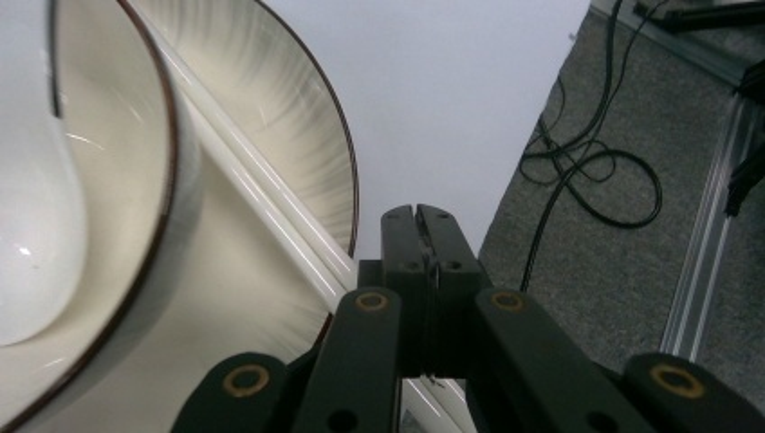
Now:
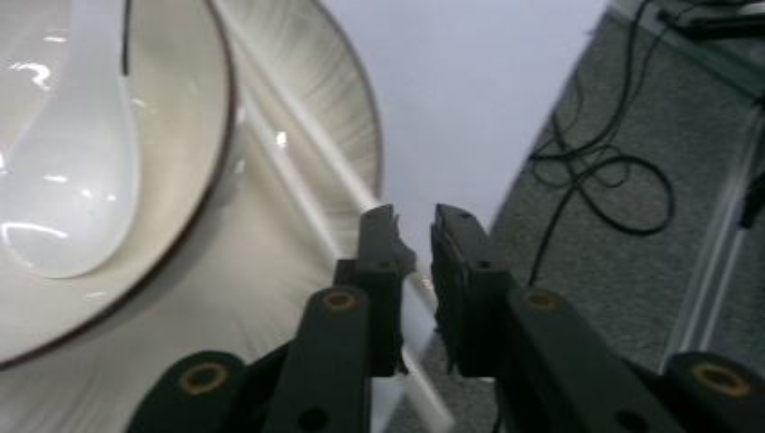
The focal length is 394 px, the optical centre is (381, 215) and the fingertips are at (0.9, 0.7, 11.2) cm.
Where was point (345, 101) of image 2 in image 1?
[316, 126]
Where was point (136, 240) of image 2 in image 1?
[88, 295]
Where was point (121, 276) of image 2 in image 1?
[72, 339]
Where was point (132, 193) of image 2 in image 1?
[79, 240]
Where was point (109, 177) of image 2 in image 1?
[49, 225]
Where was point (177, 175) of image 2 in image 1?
[134, 218]
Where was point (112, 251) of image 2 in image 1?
[61, 308]
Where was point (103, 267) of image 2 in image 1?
[52, 329]
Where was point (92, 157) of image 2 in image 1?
[27, 204]
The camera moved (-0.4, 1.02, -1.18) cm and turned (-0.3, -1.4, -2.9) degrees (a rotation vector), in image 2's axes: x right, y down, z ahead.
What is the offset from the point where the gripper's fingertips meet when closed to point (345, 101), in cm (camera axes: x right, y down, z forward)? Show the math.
Match in image 1: (316, 126)
Lens distortion: small
With the camera's turn undone = (316, 126) rotated by (0.3, 1.4, 2.9) degrees = (330, 121)
Parallax in y = 121 − 101 = 20 px
Pixels from centre = 121 − 215 = -94 px
Depth = (focal length × move down − pixels from centre × move ahead) / parallax = (394 × 1.02 − (-94) × (-1.18)) / 20 = (401.88 − 110.92) / 20 = 290.96 / 20 = 14.5 cm
Right of the camera = (x − centre x) × depth / focal length = (345 − 381) × 14.5 / 394 = -1.3 cm
Down from the camera = (y − centre y) × depth / focal length = (101 − 215) × 14.5 / 394 = -4.2 cm
Offset = (right, down, depth) − fingertips = (-1.3, -4.2, 14.5) − (0.9, 0.7, 11.2) = (-2.2, -4.9, 3.3) cm
Between the fingers? no
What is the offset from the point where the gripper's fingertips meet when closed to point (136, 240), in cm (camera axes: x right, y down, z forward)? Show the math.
Match in image 1: (88, 295)
Lens distortion: small
With the camera's turn undone = (88, 295) rotated by (0.3, 1.4, 2.9) degrees = (99, 277)
Parallax in x = 99 − 136 = -37 px
Pixels from centre = 99 − 381 = -282 px
Depth = (focal length × move right − pixels from centre × move ahead) / parallax = (394 × (-0.4) − (-282) × (-1.18)) / (-37) = (-157.6 − 332.76) / (-37) = -490.36 / (-37) = 13.3 cm
Right of the camera = (x − centre x) × depth / focal length = (136 − 381) × 13.3 / 394 = -8.3 cm
Down from the camera = (y − centre y) × depth / focal length = (240 − 215) × 13.3 / 394 = 0.8 cm
Offset = (right, down, depth) − fingertips = (-8.3, 0.8, 13.3) − (0.9, 0.7, 11.2) = (-9.2, 0.1, 2.1) cm
Between the fingers? no
